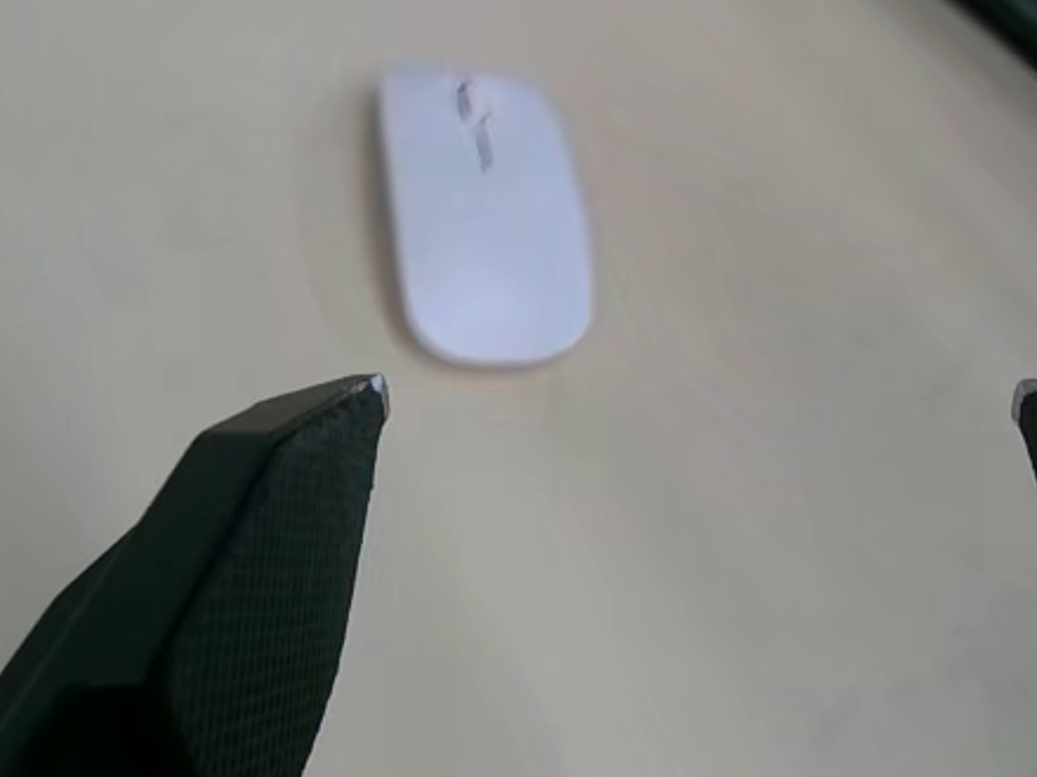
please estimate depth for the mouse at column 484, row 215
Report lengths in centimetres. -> 27.2 cm
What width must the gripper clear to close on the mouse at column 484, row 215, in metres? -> 0.059 m
